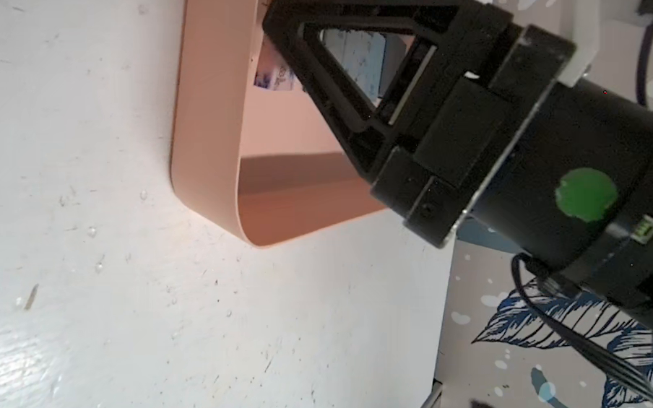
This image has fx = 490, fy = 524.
Straight-line distance, pixel (482, 286) to the box at (208, 66): 711 mm.
In this photo, of pixel (500, 18) and pixel (168, 53), the more distant one is pixel (168, 53).
The distance between the lens and pixel (455, 275) is 840 mm.
Looking at the box at (208, 66) and pixel (339, 292), the one further back is pixel (339, 292).
Relative to the camera, pixel (54, 352) sits at a depth of 167 mm.
Straight-line distance, pixel (339, 292) to pixel (455, 275): 472 mm.
The depth of pixel (627, 163) is 162 mm.
The actual distance between pixel (54, 352) and pixel (500, 18) is close to 183 mm.
